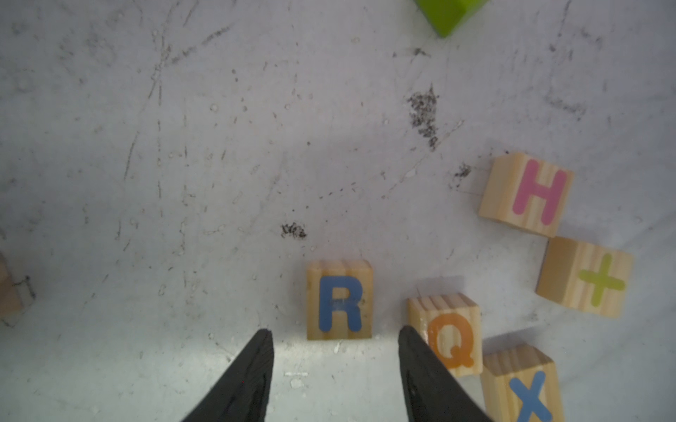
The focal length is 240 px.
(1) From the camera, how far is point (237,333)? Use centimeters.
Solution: 11.8 centimeters
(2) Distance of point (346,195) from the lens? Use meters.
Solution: 0.118 meters
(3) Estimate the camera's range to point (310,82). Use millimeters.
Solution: 116 millimeters
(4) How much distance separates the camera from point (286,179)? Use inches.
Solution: 4.6 inches
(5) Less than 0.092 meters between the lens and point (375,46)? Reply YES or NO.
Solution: NO
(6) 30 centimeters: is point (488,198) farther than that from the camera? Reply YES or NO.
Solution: NO
